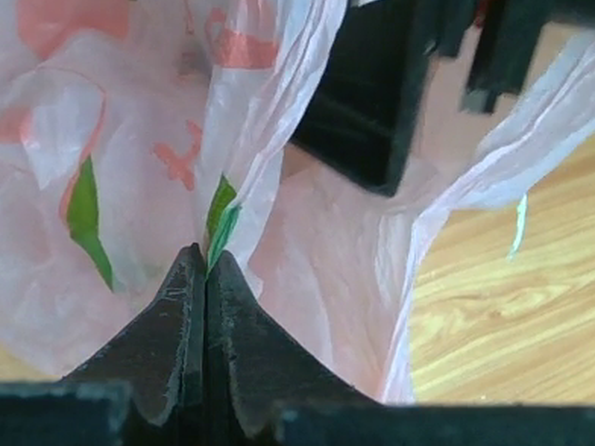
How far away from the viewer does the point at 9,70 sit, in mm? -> 270
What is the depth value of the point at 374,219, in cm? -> 21.4
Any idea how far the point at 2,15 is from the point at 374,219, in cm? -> 18.4
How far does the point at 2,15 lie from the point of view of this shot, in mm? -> 267
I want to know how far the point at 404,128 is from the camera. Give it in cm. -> 17.2
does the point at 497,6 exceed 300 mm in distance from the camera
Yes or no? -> No
